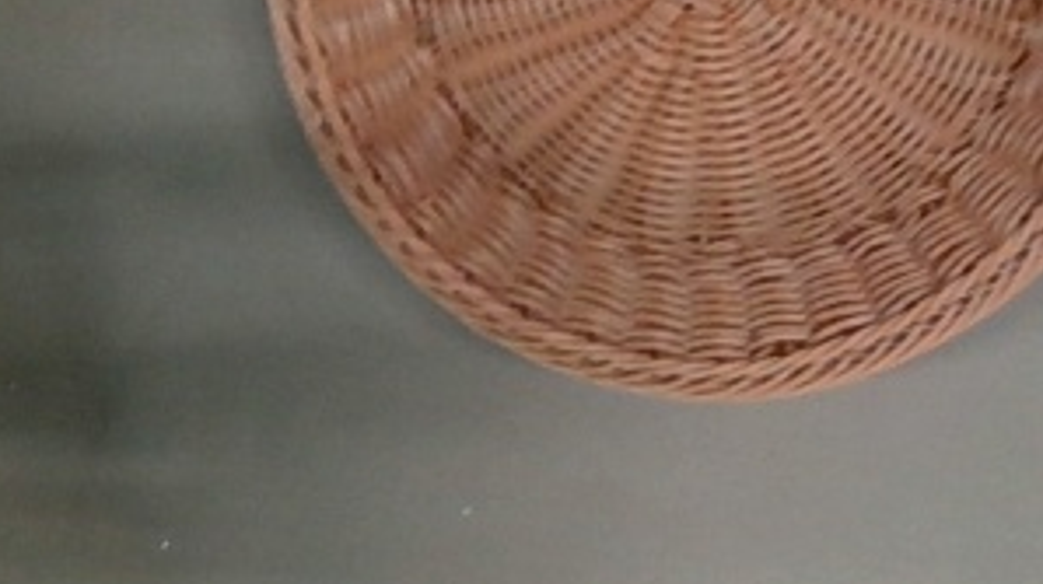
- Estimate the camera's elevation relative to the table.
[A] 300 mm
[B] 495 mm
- [B] 495 mm
